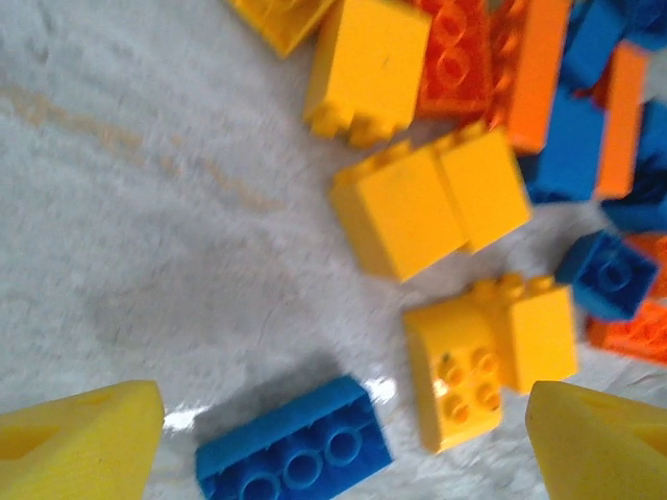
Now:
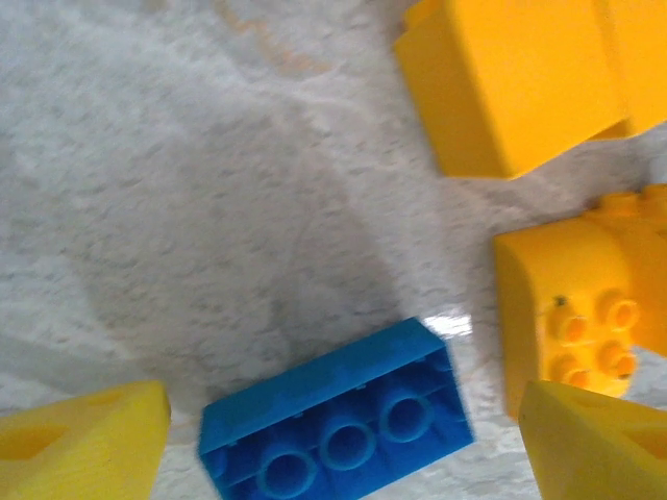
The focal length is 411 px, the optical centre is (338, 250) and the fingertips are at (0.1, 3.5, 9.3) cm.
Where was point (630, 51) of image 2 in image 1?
[465, 203]
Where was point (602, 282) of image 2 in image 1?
[474, 343]
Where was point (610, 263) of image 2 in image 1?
[478, 329]
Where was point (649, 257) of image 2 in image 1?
[502, 324]
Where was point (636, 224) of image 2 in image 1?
[493, 302]
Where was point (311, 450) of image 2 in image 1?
[276, 475]
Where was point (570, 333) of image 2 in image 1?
[454, 379]
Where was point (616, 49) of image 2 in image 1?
[457, 203]
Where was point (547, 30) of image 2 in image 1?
[414, 194]
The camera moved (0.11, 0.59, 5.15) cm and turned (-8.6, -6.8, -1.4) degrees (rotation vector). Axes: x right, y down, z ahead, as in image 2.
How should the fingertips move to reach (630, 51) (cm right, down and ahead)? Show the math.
Match in image 1: (465, 203)
Lens distortion: small
Corrected for the turn = (465, 203) rotated by (8.6, 6.8, 1.4) degrees = (528, 139)
Disparity in x = 528 − 630 = -102 px
Pixels from centre = 528 − 338 = 190 px
Depth = (focal length × move right − pixels from centre × move ahead) / disparity = (411 × 0.11 − 190 × 5.15) / (-102) = (45.21 − 978.5) / (-102) = -933.29 / (-102) = 9.1 cm
Right of the camera = (x − centre x) × depth / focal length = (630 − 338) × 9.1 / 411 = 6.5 cm
Down from the camera = (y − centre y) × depth / focal length = (51 − 250) × 9.1 / 411 = -4.4 cm
Offset = (right, down, depth) − fingertips = (6.5, -4.4, 9.1) − (0.1, 3.5, 9.3) = (6.4, -7.9, -0.2) cm
Between the fingers? no
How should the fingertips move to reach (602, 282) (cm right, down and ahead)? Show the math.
Match in image 1: (474, 343)
Lens distortion: small
Corrected for the turn = (474, 343) rotated by (8.6, 6.8, 1.4) degrees = (525, 287)
Disparity in x = 525 − 602 = -77 px
Pixels from centre = 525 − 338 = 187 px
Depth = (focal length × move right − pixels from centre × move ahead) / disparity = (411 × 0.11 − 187 × 5.15) / (-77) = (45.21 − 963.05) / (-77) = -917.84 / (-77) = 11.9 cm
Right of the camera ≈ 7.8 cm
Down from the camera ≈ 0.9 cm
Offset = (right, down, depth) − fingertips = (7.8, 0.9, 11.9) − (0.1, 3.5, 9.3) = (7.7, -2.6, 2.6) cm
Between the fingers? no
